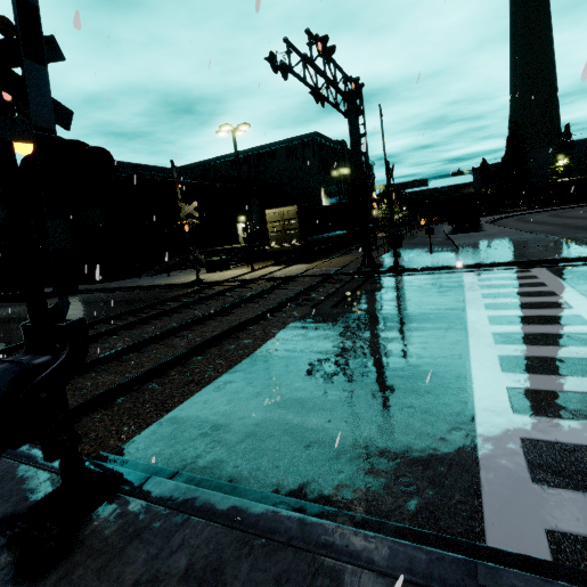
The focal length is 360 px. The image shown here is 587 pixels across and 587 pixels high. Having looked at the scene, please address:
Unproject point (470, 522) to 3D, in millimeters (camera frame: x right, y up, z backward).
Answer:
(1594, -2077, -3519)

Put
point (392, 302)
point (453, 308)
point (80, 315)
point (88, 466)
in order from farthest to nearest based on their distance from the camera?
point (80, 315) > point (392, 302) > point (453, 308) > point (88, 466)

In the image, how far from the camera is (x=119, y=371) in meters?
8.25

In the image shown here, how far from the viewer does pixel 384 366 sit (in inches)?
284

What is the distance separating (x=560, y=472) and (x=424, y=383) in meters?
2.38

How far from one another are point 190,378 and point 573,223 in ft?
124

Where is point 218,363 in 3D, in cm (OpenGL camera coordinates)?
(-172, -155, -821)

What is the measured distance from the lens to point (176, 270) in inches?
1365

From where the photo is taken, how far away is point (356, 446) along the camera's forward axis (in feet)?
15.8

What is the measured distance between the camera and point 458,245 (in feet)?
81.3

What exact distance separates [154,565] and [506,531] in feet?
9.92

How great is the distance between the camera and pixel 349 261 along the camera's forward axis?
2279 centimetres

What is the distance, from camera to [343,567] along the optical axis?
2.89 metres

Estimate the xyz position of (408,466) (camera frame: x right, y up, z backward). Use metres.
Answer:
(1.30, -1.97, -4.34)

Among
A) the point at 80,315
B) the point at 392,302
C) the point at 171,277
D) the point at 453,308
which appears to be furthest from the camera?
the point at 171,277

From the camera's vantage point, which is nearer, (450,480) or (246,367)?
(450,480)

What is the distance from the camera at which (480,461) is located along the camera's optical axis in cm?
432

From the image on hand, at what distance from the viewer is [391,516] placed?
144 inches

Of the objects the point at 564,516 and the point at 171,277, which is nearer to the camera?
the point at 564,516

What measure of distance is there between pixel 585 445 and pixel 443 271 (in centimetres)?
1287

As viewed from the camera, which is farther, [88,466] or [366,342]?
[366,342]

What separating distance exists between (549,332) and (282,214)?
67.2 feet

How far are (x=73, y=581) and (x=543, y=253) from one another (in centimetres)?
1951
